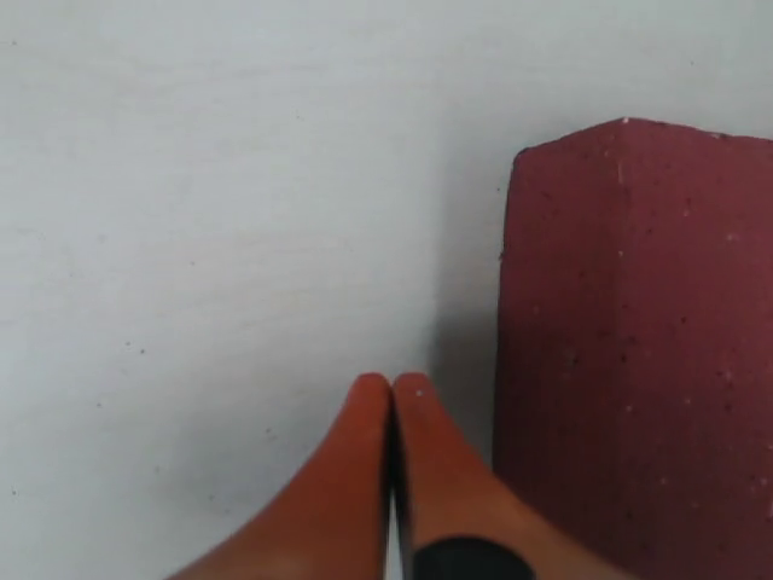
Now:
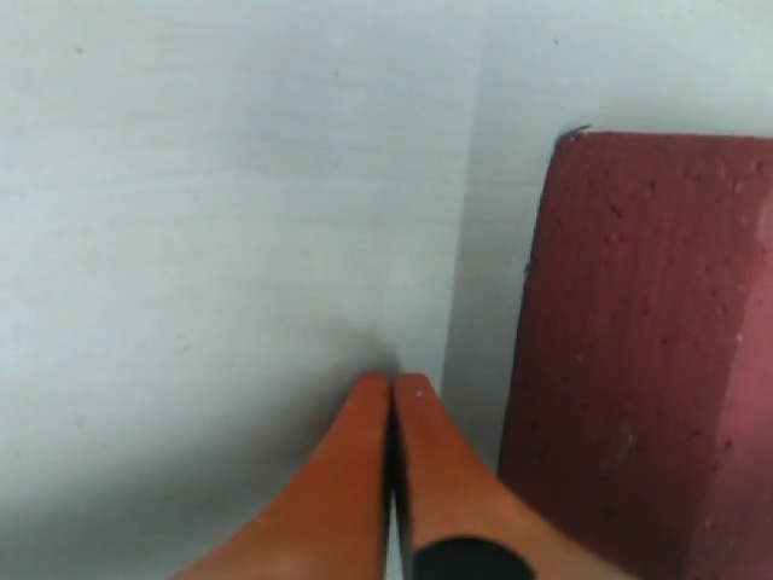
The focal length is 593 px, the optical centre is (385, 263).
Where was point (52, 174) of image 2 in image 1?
[185, 335]
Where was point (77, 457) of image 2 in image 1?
[213, 516]
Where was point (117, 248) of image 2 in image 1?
[225, 374]
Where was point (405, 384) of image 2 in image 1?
on the gripper
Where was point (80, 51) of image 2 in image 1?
[195, 262]
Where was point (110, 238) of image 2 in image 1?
[220, 368]
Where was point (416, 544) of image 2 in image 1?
on the gripper
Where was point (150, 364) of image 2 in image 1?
[252, 447]
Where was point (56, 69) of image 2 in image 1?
[183, 275]
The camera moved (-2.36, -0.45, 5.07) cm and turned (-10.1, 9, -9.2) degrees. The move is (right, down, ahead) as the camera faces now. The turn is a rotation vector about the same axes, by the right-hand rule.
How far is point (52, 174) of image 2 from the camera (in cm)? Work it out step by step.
Same point in image 1: (185, 335)
Lens distortion: small
Without the rotation = (185, 335) rotated by (10.1, -9, 9.2) degrees = (74, 189)
Shift in x = 74 - 52 = 22 px
Pixels from centre = 74 - 385 = -311 px
Depth = (focal length * move right - pixels from centre * move ahead) / shift = (593 * (-2.36) - (-311) * 5.07) / 22 = (-1399.48 - (-1576.77)) / 22 = 177.29 / 22 = 8.1 cm
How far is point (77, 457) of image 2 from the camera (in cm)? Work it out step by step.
Same point in image 1: (213, 516)
Lens distortion: small
Without the rotation = (213, 516) rotated by (10.1, -9, 9.2) degrees = (88, 374)
Shift in y = 374 - 457 = -83 px
Pixels from centre = 374 - 263 = 111 px
Depth = (focal length * move down - pixels from centre * move ahead) / shift = (593 * (-0.45) - 111 * 5.07) / (-83) = (-266.85 - 562.77) / (-83) = -829.62 / (-83) = 10.0 cm
